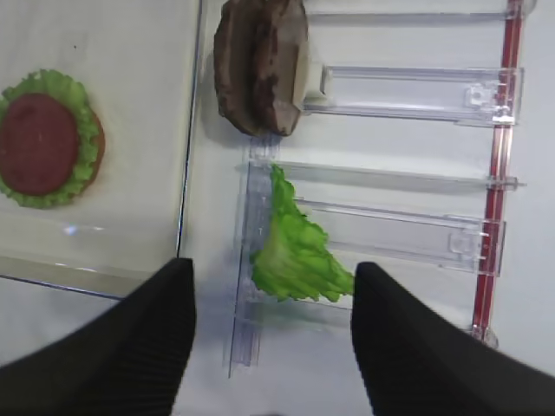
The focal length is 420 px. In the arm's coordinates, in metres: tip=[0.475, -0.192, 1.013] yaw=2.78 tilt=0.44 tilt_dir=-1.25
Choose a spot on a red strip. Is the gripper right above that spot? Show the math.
Red strip: at (492, 240)
Spot straight below the gripper: (353, 218)
Gap right in the image ≈ 0.094 m
Gap up in the image ≈ -0.012 m
Image right, in the arm's axes = (cos(yaw), sin(yaw)) = (cos(2.78), sin(2.78)) = (-0.935, 0.354)
Image up, in the arm's axes = (-sin(yaw), cos(yaw)) = (-0.354, -0.935)
Move = gap right × image right + gap up × image up = 0.094 × (-0.935, 0.354) + (-0.012) × (-0.354, -0.935) = (-0.084, 0.044) m
New position = tip + move = (0.475, -0.192) + (-0.084, 0.044) = (0.391, -0.148) m
Distance to move = √((-0.084)² + 0.044²) = 0.095 m
Lined up (within 0.02 m)? 0.095 ≥ 0.02, so no
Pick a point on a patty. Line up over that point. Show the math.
Patty: at (39, 136)
Spot straight below the gripper: (353, 218)
Gap right in the image ≈ -0.246 m
Gap up in the image ≈ 0.061 m
Image right, in the arm's axes = (cos(yaw), sin(yaw)) = (cos(2.78), sin(2.78)) = (-0.935, 0.354)
Image up, in the arm's axes = (-sin(yaw), cos(yaw)) = (-0.354, -0.935)
Move = gap right × image right + gap up × image up = -0.246 × (-0.935, 0.354) + 0.061 × (-0.354, -0.935) = (0.208, -0.144) m
New position = tip + move = (0.475, -0.192) + (0.208, -0.144) = (0.683, -0.336) m
Distance to move = √(0.208² + (-0.144)²) = 0.253 m
Already lined up (within 0.02 m)? 0.253 ≥ 0.02, so no
